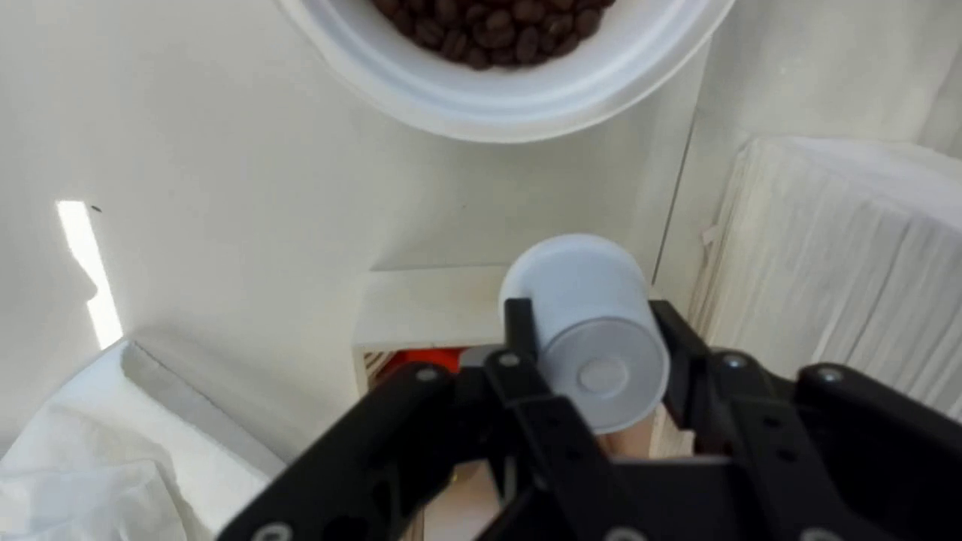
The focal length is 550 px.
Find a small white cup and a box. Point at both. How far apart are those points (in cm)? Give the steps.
Small white cup: pixel (585, 286), depth ≈ 15.4 cm
Box: pixel (429, 308), depth ≈ 23.3 cm
Gap in the image plane ≈ 5.3 cm
Depth gap = 23.3 - 15.4 = 7.9 cm
Distance = sqrt(gap in the image plane^2 + depth gap^2) = sqrt(5.3^2 + 7.9^2) = 9.5 cm
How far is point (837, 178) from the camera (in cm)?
19.5
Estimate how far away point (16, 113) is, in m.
0.217
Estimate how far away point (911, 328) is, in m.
0.168
